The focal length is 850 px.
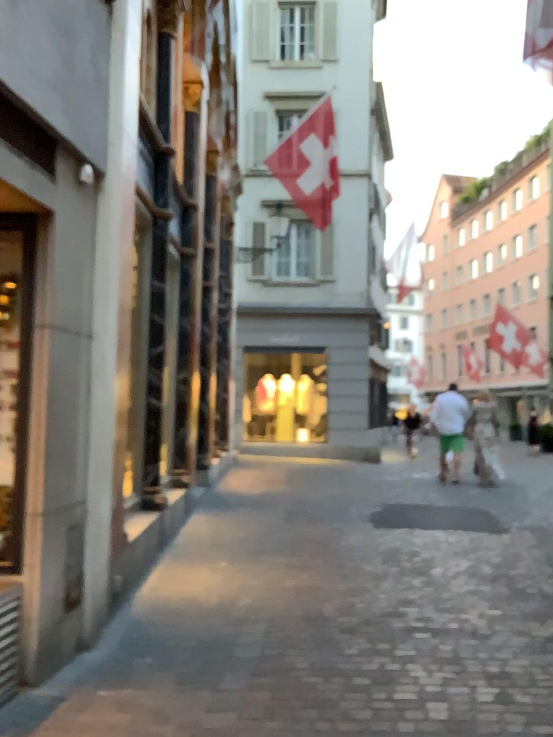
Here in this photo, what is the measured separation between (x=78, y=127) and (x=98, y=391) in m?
1.36

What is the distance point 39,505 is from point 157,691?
1.02m

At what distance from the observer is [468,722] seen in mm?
3479

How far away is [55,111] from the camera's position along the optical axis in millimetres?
3965

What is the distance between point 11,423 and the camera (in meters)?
4.14

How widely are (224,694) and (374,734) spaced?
2.50 ft

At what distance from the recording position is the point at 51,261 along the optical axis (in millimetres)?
4243

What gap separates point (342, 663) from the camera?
4248mm

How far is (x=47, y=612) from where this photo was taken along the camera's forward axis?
413 cm

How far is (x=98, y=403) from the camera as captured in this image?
14.8ft

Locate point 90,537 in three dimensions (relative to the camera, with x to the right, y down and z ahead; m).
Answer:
(-0.98, 0.89, 4.56)

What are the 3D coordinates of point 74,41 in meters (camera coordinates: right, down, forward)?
(-1.01, -1.64, 4.25)

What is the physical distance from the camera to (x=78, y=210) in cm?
433

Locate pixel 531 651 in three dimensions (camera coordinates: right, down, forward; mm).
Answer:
(1315, 1457, 4395)

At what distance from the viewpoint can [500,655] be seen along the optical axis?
4.34m
